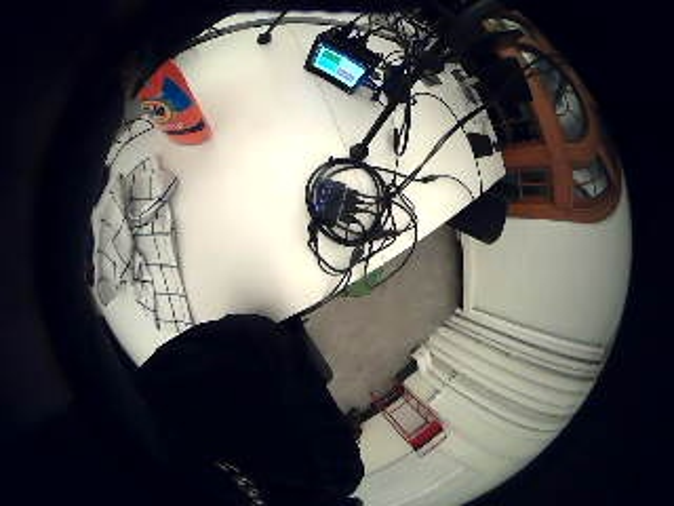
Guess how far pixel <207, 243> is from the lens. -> ~8 inches.
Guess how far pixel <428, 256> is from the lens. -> ~54 inches.
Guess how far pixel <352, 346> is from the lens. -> ~46 inches.
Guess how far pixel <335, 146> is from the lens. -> ~10 inches.
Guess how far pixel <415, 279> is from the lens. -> ~53 inches.
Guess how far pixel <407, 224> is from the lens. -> ~13 inches.
